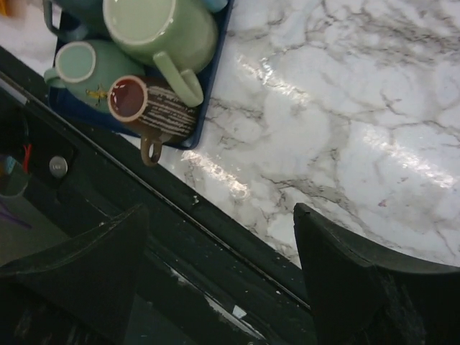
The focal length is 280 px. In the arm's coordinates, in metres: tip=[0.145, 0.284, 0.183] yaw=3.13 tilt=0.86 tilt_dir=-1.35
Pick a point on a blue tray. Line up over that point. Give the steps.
Blue tray: pixel (61, 100)
Going straight down, the gripper lands at: (267, 184)
Gap right in the image ≈ -0.272 m
Gap up in the image ≈ 0.111 m
Image right, in the arm's axes = (cos(yaw), sin(yaw)) = (cos(3.13), sin(3.13)) = (-1.000, 0.012)
Image up, in the arm's axes = (-sin(yaw), cos(yaw)) = (-0.012, -1.000)
Move = gap right * image right + gap up * image up = -0.272 * (-1.000, 0.012) + 0.111 * (-0.012, -1.000) = (0.271, -0.114) m
Goal = tip + move = (0.145, 0.284) + (0.271, -0.114) = (0.416, 0.170) m
Distance to move = sqrt(0.271^2 + (-0.114)^2) = 0.294 m
Already lined up (within 0.02 m)? 0.294 >= 0.02, so no
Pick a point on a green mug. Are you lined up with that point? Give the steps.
Green mug: pixel (169, 35)
Going straight down, the gripper lands at: (267, 184)
Gap right in the image ≈ -0.070 m
Gap up in the image ≈ 0.135 m
Image right, in the arm's axes = (cos(yaw), sin(yaw)) = (cos(3.13), sin(3.13)) = (-1.000, 0.012)
Image up, in the arm's axes = (-sin(yaw), cos(yaw)) = (-0.012, -1.000)
Move = gap right * image right + gap up * image up = -0.070 * (-1.000, 0.012) + 0.135 * (-0.012, -1.000) = (0.068, -0.136) m
Goal = tip + move = (0.145, 0.284) + (0.068, -0.136) = (0.213, 0.148) m
Distance to move = sqrt(0.068^2 + (-0.136)^2) = 0.152 m
Lined up (within 0.02 m)? 0.152 >= 0.02, so no
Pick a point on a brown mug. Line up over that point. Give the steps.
Brown mug: pixel (144, 103)
Going straight down, the gripper lands at: (267, 184)
Gap right in the image ≈ -0.094 m
Gap up in the image ≈ 0.078 m
Image right, in the arm's axes = (cos(yaw), sin(yaw)) = (cos(3.13), sin(3.13)) = (-1.000, 0.012)
Image up, in the arm's axes = (-sin(yaw), cos(yaw)) = (-0.012, -1.000)
Move = gap right * image right + gap up * image up = -0.094 * (-1.000, 0.012) + 0.078 * (-0.012, -1.000) = (0.093, -0.079) m
Goal = tip + move = (0.145, 0.284) + (0.093, -0.079) = (0.238, 0.205) m
Distance to move = sqrt(0.093^2 + (-0.079)^2) = 0.122 m
Already lined up (within 0.02 m)? 0.122 >= 0.02, so no
